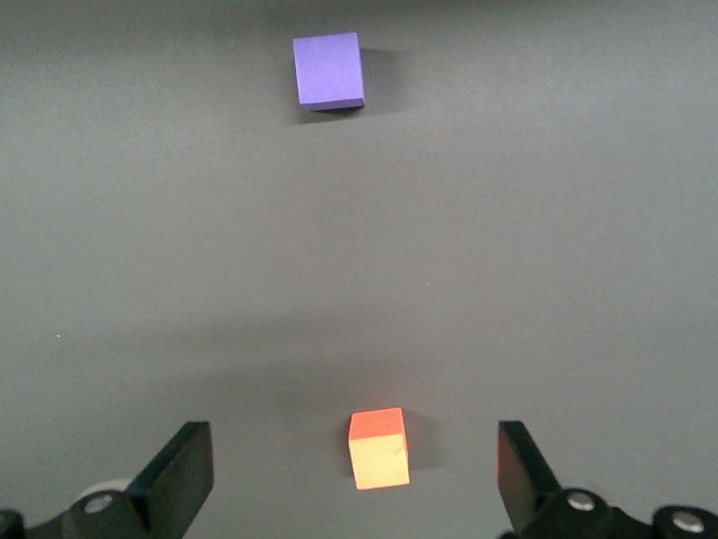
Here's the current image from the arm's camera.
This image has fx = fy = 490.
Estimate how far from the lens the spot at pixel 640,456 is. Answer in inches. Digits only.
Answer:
22.6
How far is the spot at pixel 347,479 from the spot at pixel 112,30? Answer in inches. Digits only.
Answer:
22.5
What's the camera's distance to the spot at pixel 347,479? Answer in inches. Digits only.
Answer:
23.7
